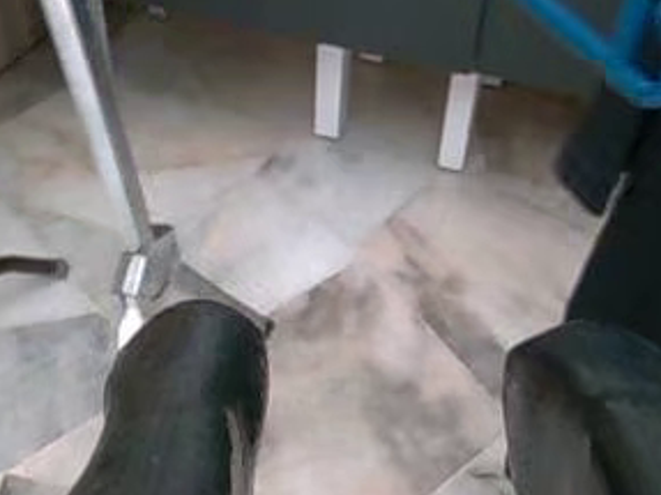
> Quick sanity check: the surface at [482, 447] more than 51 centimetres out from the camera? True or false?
true
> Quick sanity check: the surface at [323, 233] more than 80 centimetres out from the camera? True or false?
true
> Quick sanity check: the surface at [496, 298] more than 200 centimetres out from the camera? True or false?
false
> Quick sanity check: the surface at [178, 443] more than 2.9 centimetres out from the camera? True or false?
true
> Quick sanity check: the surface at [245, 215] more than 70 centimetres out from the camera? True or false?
true
